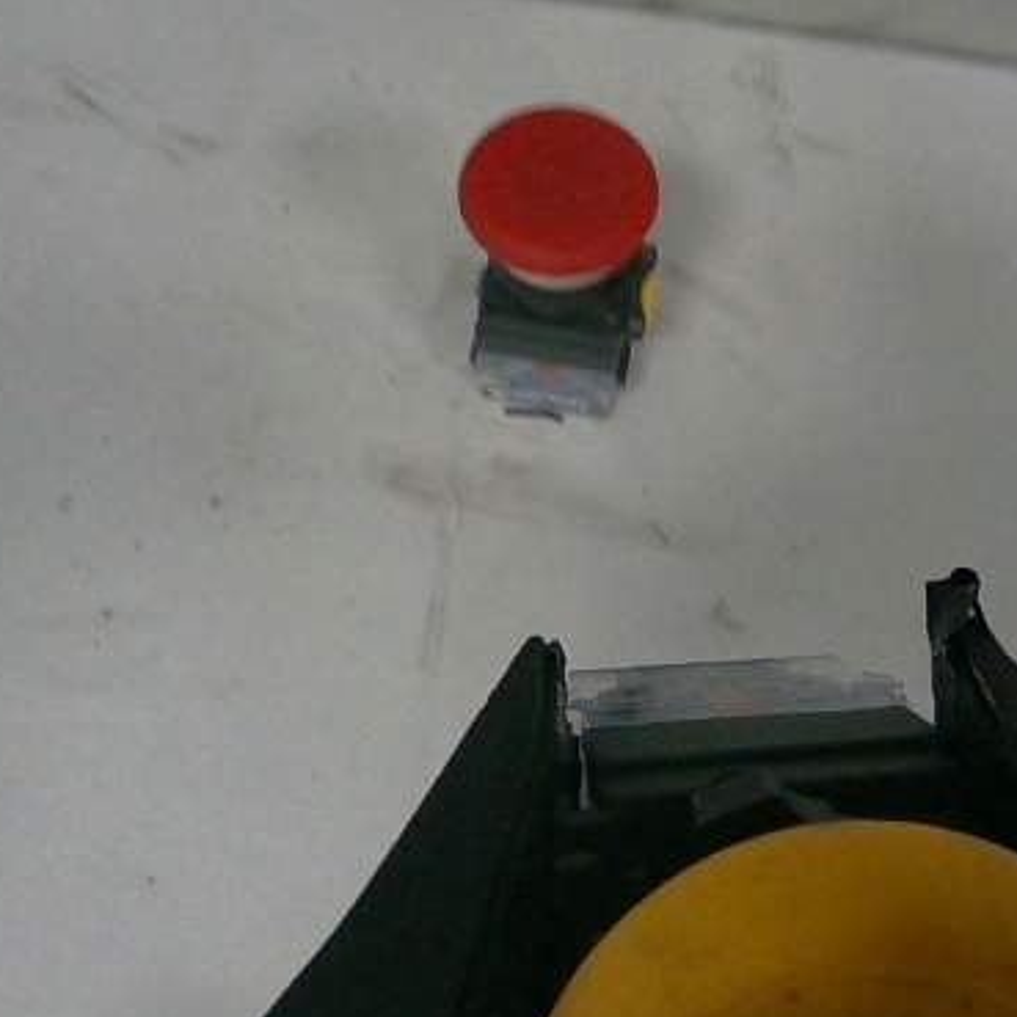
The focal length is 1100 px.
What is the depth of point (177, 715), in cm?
23.6
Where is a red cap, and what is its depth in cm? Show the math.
Pixel: (555, 183)
Edges: (461, 192), (657, 192)
Size in the image = 657 - 461 = 196 px
Real size ≈ 3.7 cm
Depth = focal length * real size / size in the image = 1100 * 3.7 / 196 = 20.8 cm
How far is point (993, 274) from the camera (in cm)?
29.6
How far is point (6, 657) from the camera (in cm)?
23.8
